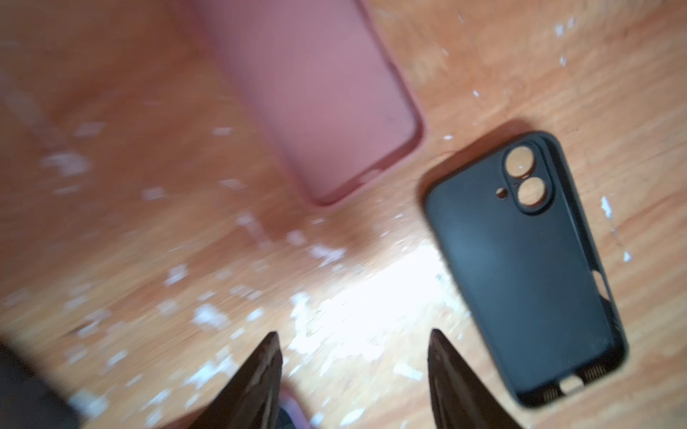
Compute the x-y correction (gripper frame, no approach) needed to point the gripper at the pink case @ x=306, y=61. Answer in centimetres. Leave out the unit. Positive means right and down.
-2.0, -9.4

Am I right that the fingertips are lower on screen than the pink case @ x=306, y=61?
Yes.

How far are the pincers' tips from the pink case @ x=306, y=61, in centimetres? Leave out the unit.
12.6

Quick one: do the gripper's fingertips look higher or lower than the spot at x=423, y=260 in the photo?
Lower.

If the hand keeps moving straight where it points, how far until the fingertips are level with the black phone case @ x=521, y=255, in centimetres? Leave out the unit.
4.8

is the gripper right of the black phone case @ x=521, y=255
No.

